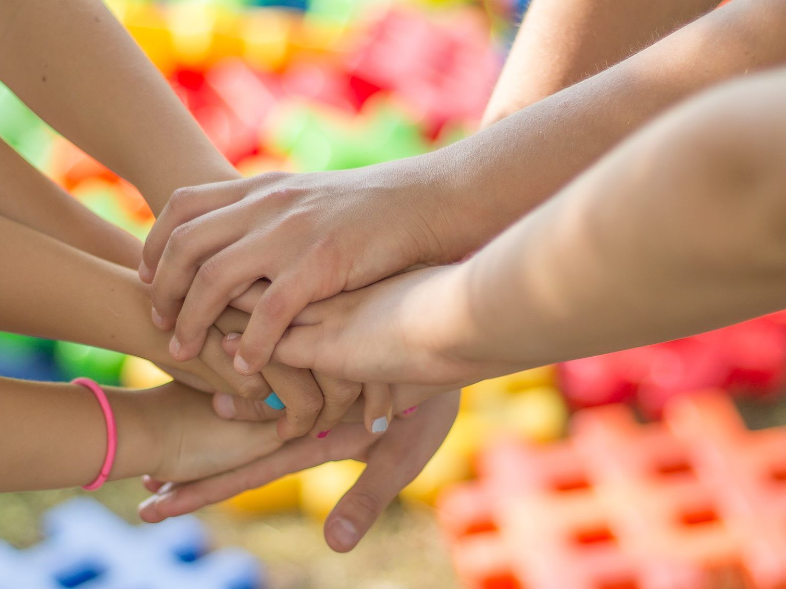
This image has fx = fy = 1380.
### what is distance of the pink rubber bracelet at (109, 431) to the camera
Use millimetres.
approx. 672 mm

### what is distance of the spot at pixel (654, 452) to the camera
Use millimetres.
approx. 945 mm

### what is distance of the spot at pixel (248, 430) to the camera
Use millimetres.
approx. 704 mm

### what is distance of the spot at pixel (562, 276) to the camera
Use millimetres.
approx. 496 mm

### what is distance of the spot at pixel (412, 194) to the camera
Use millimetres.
approx. 647 mm

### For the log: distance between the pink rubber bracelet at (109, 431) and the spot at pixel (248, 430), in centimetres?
approx. 7.2 cm

